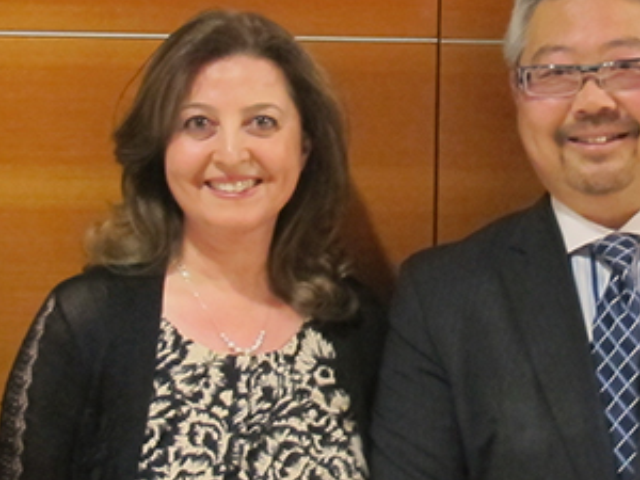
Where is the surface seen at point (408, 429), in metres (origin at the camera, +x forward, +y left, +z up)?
(2.22, -0.16, -0.35)

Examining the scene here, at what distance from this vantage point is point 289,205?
2.58 meters

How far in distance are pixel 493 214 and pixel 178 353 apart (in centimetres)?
92

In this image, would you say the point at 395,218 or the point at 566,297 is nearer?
the point at 566,297

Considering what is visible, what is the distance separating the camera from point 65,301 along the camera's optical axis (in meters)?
2.35

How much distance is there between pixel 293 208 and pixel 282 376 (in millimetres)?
411

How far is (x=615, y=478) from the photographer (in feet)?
6.89

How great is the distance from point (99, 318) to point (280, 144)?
491 millimetres

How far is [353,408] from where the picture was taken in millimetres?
2365

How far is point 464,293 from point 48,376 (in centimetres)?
81

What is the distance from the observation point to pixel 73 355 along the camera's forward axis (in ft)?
7.55

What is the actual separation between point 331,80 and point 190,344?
74 centimetres

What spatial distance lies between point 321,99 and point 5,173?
0.77m

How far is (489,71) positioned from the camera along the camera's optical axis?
283 centimetres

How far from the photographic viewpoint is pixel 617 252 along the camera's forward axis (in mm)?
2250

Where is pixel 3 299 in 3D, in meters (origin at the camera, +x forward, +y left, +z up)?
(2.76, 0.73, -0.14)

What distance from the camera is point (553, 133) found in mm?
2287

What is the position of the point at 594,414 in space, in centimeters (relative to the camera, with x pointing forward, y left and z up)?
(213, -49, -31)

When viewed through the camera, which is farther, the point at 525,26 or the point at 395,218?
the point at 395,218

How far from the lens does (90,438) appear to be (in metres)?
2.30

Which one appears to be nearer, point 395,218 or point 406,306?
point 406,306
